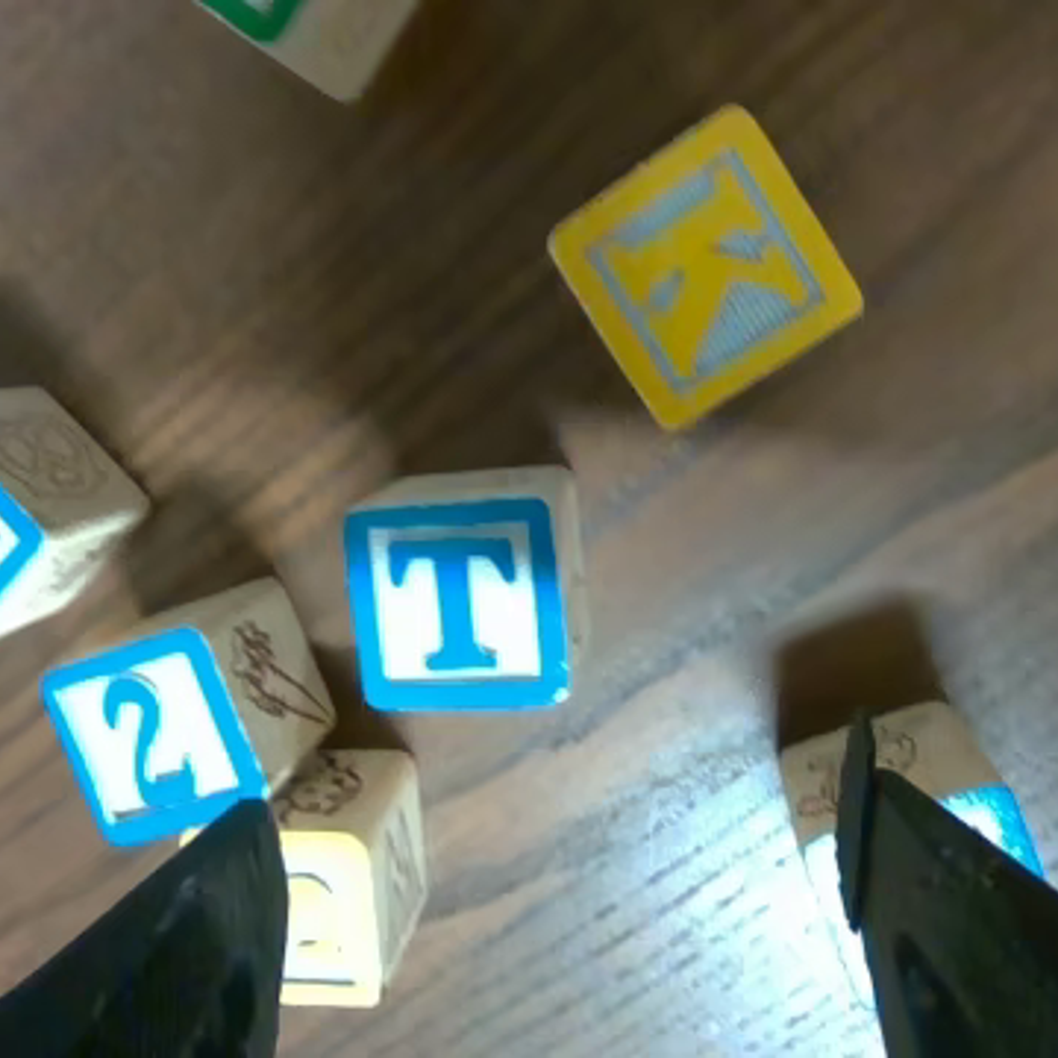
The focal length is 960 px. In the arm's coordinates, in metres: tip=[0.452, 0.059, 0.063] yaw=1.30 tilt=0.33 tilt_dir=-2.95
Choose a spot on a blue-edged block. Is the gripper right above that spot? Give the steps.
Blue-edged block: at (468, 601)
Spot straight below the gripper: (611, 670)
Offset right in the image ≈ -0.018 m
Offset up in the image ≈ 0.019 m
Image right, in the arm's axes = (cos(yaw), sin(yaw)) = (cos(1.30), sin(1.30)) = (0.267, 0.964)
Image up, in the arm's axes = (-sin(yaw), cos(yaw)) = (-0.964, 0.267)
Move = offset right × image right + offset up × image up = -0.018 × (0.267, 0.964) + 0.019 × (-0.964, 0.267) = (-0.023, -0.012) m
New position = tip + move = (0.452, 0.059) + (-0.023, -0.012) = (0.429, 0.047) m
Length of the move = √((-0.023)² + (-0.012)²) = 0.026 m
Lined up (within 0.02 m)? 0.026 ≥ 0.02, so no
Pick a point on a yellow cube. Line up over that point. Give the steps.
Yellow cube: at (695, 254)
Spot straight below the gripper: (611, 670)
Offset right in the image ≈ 0.013 m
Offset up in the image ≈ 0.066 m
Image right, in the arm's axes = (cos(yaw), sin(yaw)) = (cos(1.30), sin(1.30)) = (0.267, 0.964)
Image up, in the arm's axes = (-sin(yaw), cos(yaw)) = (-0.964, 0.267)
Move = offset right × image right + offset up × image up = 0.013 × (0.267, 0.964) + 0.066 × (-0.964, 0.267) = (-0.060, 0.030) m
New position = tip + move = (0.452, 0.059) + (-0.060, 0.030) = (0.392, 0.089) m
Length of the move = √((-0.060)² + 0.030²) = 0.067 m
Lined up already (within 0.02 m)? 0.067 ≥ 0.02, so no
